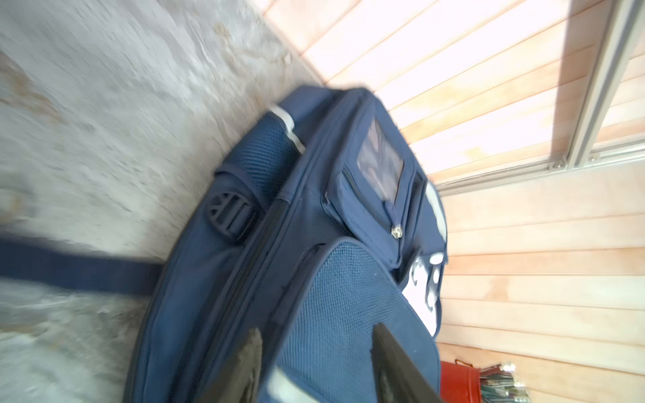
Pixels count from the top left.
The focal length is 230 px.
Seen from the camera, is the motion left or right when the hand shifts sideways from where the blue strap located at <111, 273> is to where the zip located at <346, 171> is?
right
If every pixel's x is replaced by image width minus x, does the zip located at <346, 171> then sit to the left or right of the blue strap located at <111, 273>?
left
